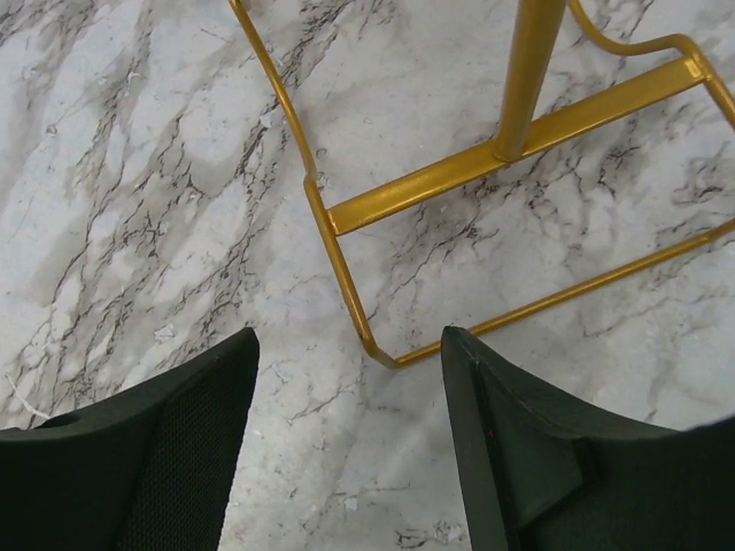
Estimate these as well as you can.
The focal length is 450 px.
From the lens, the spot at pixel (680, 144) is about 20.0 centimetres away.
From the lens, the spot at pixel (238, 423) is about 12.6 centimetres away.
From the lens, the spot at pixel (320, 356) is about 21.2 centimetres away.
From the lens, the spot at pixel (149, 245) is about 23.7 centimetres away.
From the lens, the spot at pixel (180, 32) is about 25.7 centimetres away.
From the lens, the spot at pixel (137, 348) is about 22.8 centimetres away.
